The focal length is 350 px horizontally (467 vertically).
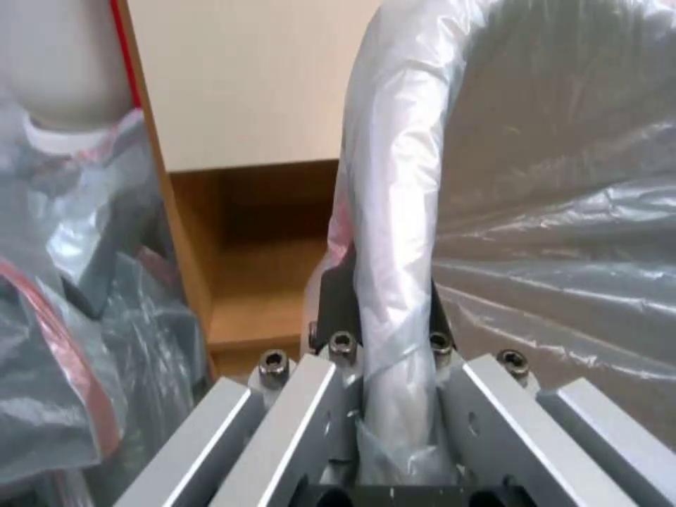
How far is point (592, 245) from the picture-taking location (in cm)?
18.7

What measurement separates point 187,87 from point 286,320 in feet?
0.93

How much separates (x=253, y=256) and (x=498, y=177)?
490 millimetres

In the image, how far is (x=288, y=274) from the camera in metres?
0.58

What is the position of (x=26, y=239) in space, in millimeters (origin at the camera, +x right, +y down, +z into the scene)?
(-358, -12, 395)

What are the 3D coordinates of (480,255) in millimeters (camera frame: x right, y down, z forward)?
(84, 1, 203)

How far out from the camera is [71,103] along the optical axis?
2.762ft

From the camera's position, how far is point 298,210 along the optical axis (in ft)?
2.34

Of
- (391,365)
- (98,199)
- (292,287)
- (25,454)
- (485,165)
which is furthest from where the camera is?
(292,287)

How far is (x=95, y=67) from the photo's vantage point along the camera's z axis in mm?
823

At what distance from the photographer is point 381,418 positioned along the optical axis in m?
0.09

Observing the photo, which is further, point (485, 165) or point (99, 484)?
point (99, 484)

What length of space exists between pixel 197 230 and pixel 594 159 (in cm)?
42.7

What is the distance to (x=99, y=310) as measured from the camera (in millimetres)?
438

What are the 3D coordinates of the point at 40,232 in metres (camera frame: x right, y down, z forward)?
(-0.358, -0.020, 0.413)

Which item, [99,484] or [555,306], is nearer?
[555,306]

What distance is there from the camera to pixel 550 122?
6.45 inches

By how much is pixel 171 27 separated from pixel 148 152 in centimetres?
24.2

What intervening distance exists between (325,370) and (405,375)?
0.02 meters

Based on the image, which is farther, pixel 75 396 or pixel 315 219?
pixel 315 219

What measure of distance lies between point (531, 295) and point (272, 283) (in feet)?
1.41

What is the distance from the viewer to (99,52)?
0.81 m

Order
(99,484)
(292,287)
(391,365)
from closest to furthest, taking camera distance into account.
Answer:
(391,365) < (99,484) < (292,287)
